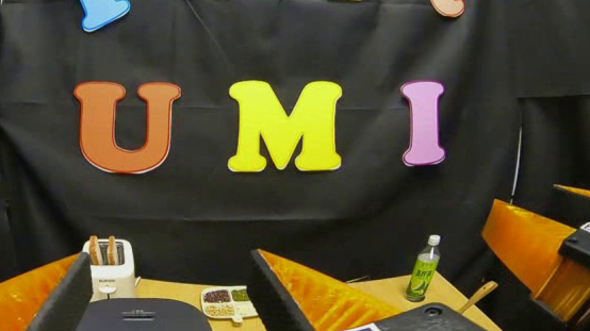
In this photo, does point column 37, row 26 lie less than 400 millimeters from the point the shot was taken from? No.
In this photo, does point column 409, row 252 lie less than 2000 millimeters from the point the shot was taken from? Yes.
In this photo, does point column 350, row 129 lie less than 700 millimeters from the point the shot was taken from? No.
In this photo, does point column 97, row 130 lie less than 300 millimeters from the point the shot was taken from? No.
In this photo, does point column 332, row 7 lie less than 600 millimeters from the point the shot was taken from? No.
In this photo, does point column 53, row 128 lie less than 400 millimeters from the point the shot was taken from? No.
Depth of point column 243, row 260 from the viewer, in millimeters? Reply in plain English. Estimated at 970 millimeters.
Say how far point column 243, row 260 is from point column 350, row 129. [millimeters] Reply in plain English. 533 millimeters
